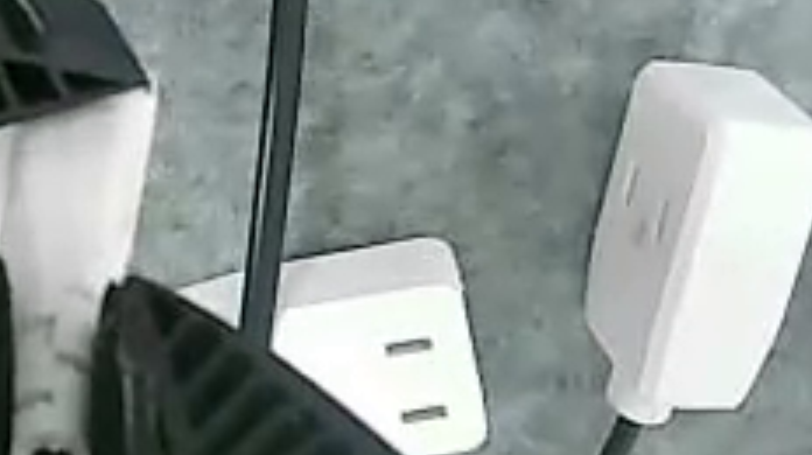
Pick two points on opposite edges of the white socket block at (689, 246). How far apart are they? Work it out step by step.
True span ≈ 3.2 cm
Edges: (596, 223), (796, 273)
Apparent span = √((796 − 596)² + (273 − 223)²) = 206 px
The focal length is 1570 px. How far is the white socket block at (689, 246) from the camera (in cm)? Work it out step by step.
Depth = focal length × true span ÷ apparent span = 1570 × 3.2 ÷ 206 = 24.4 cm
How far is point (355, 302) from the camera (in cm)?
23.6
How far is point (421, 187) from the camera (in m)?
0.255
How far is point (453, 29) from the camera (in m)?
0.248
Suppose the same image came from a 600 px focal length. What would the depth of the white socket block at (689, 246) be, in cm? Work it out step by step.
Depth = focal length × true span ÷ apparent span = 600 × 3.2 ÷ 206 = 9.3 cm
